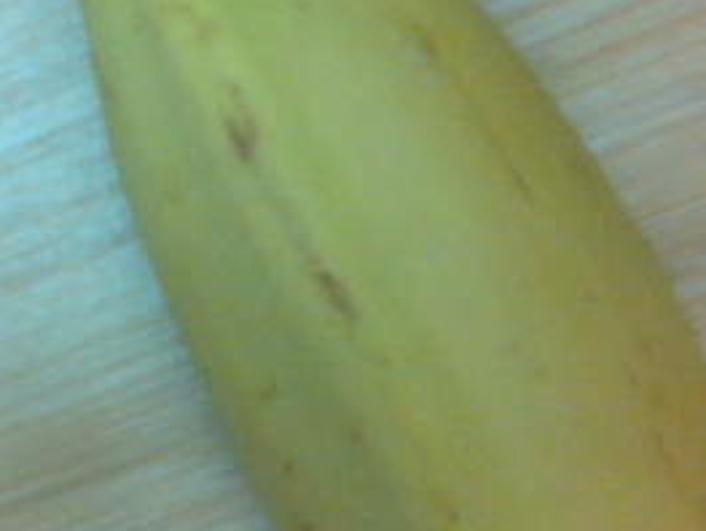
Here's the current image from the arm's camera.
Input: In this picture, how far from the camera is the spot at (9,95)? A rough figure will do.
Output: 15 cm
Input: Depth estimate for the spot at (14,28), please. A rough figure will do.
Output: 15 cm
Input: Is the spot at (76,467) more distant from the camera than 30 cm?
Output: No
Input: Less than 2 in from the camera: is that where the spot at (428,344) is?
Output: No
